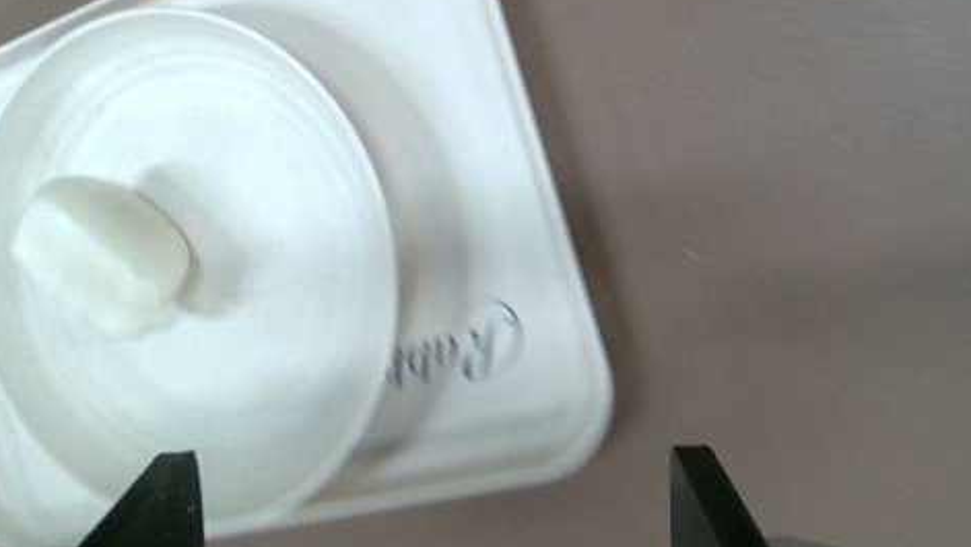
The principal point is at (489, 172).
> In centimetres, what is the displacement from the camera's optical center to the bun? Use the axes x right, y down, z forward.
(-13.8, 2.9, 28.3)
